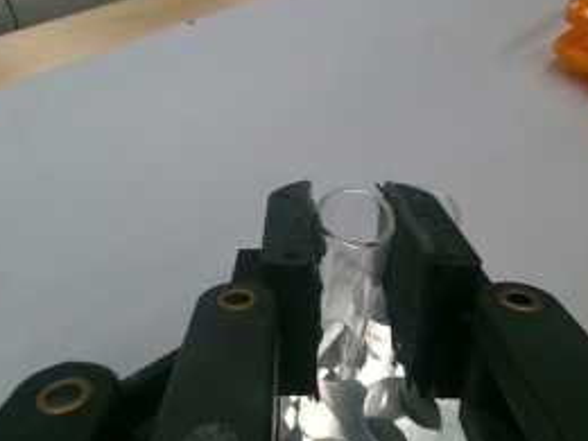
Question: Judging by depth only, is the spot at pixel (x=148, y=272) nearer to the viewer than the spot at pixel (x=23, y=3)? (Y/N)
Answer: Y

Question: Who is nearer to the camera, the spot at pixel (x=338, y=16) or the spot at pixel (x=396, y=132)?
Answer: The spot at pixel (x=396, y=132)

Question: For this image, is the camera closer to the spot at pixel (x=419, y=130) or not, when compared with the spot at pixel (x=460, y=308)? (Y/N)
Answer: N

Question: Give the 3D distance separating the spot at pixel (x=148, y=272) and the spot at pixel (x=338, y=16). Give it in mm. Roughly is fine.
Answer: 270 mm

